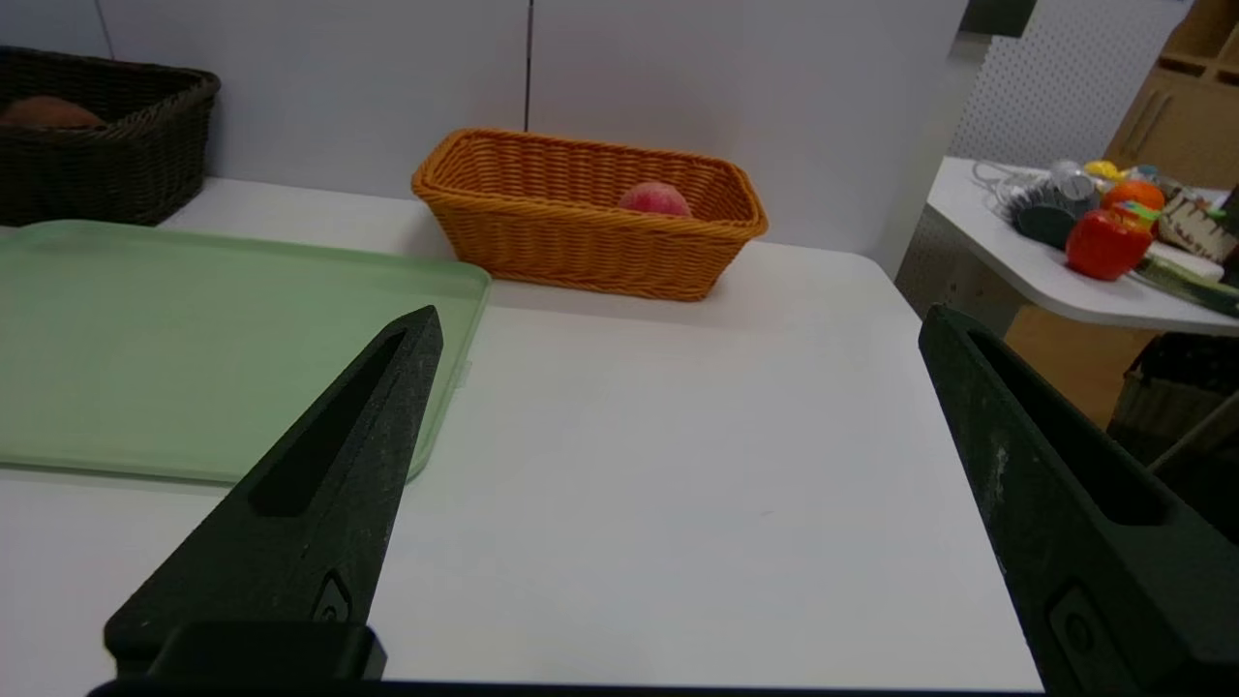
the orange basket distance from viewpoint	510mm
the orange basket longest dimension	265mm
